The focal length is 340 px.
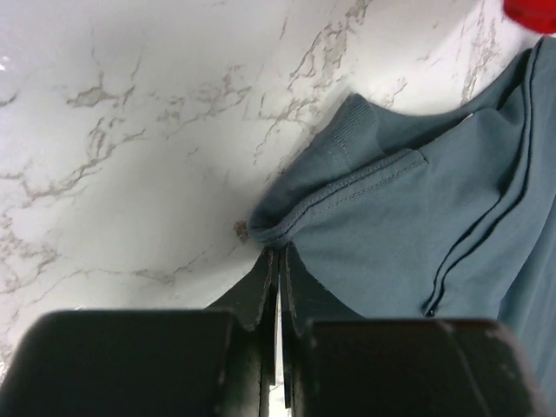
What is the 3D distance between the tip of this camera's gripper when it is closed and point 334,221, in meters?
0.03

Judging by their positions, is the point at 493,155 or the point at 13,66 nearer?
the point at 13,66

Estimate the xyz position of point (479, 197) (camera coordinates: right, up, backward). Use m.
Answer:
(0.124, 0.008, -0.212)

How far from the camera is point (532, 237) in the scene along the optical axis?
0.24 m

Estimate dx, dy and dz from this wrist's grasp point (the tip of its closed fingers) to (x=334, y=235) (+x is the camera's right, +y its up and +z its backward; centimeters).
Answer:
(2.7, 0.6, -2.0)

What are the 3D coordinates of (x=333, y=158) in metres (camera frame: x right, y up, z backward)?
(0.023, 0.023, -0.155)

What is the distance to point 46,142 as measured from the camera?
0.10 m

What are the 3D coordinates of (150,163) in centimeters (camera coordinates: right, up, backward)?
(-4.6, 1.6, -11.7)

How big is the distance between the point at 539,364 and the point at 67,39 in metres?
0.52

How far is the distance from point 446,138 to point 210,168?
13.7 centimetres

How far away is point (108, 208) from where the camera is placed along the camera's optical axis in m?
0.11

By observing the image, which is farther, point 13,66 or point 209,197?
point 209,197

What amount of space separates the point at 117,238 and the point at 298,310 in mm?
74

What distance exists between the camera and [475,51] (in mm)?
194

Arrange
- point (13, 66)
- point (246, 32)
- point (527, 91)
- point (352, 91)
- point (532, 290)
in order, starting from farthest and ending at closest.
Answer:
point (532, 290), point (527, 91), point (352, 91), point (246, 32), point (13, 66)

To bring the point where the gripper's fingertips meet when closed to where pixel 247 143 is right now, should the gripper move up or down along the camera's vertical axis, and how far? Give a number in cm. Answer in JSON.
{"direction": "up", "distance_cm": 4.5}

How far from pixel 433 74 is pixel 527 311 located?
0.774 ft

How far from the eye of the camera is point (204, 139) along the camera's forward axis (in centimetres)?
12.5

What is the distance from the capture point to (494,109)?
8.42 inches

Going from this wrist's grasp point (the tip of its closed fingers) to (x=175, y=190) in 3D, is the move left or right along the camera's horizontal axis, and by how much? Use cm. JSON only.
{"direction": "left", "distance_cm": 3.7}

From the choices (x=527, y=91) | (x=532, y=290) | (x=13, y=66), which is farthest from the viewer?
(x=532, y=290)

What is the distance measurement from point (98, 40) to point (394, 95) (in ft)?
0.43

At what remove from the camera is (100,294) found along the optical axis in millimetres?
120

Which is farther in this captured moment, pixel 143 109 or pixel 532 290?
pixel 532 290

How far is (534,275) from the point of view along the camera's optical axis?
27.8 centimetres

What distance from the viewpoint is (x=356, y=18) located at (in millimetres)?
146

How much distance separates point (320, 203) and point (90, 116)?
95 mm
